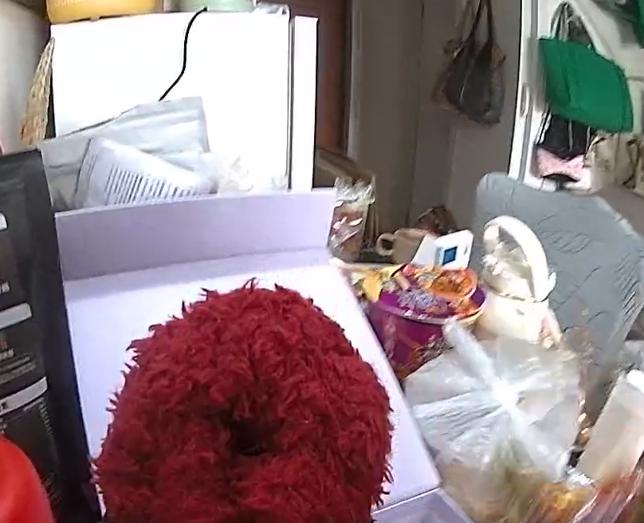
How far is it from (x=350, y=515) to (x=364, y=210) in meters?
0.738

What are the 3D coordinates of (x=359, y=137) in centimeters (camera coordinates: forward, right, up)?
(373.0, 30.7, 96.5)

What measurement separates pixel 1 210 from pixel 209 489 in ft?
0.759

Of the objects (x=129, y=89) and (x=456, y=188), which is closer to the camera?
(x=129, y=89)

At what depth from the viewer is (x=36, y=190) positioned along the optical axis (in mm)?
246

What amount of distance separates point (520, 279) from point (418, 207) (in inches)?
102.04

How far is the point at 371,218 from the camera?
2.707ft

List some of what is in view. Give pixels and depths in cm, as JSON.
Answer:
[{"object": "fluffy dark red yarn ball", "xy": [247, 498], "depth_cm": 7.3}]

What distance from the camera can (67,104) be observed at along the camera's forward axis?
80.0 centimetres

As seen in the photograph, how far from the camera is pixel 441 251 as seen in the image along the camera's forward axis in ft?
2.236

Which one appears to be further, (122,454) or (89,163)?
(89,163)

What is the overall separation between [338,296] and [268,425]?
314mm

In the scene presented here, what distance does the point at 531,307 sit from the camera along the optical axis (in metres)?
0.497

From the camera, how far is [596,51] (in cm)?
174.1

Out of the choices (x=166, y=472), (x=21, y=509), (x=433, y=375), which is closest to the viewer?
(x=166, y=472)

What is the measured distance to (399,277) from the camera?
1.818 feet

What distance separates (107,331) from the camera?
310 millimetres

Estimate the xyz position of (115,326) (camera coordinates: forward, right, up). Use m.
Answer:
(0.315, -0.142, -0.042)
